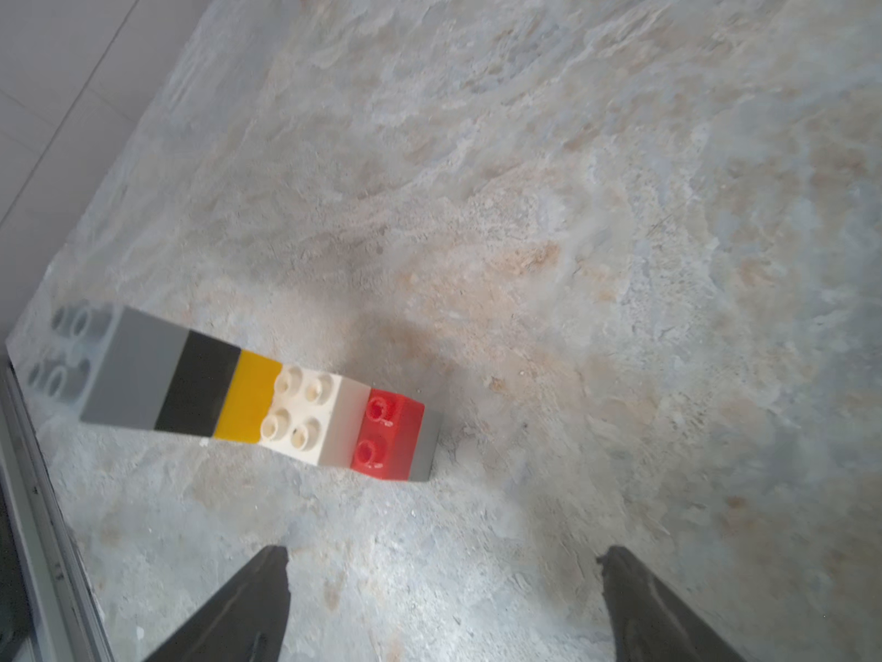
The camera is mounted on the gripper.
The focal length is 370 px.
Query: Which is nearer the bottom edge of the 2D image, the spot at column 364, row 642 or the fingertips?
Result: The spot at column 364, row 642.
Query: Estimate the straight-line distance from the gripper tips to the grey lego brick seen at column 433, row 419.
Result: 8 centimeters.
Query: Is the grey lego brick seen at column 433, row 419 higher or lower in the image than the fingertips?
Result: Higher.
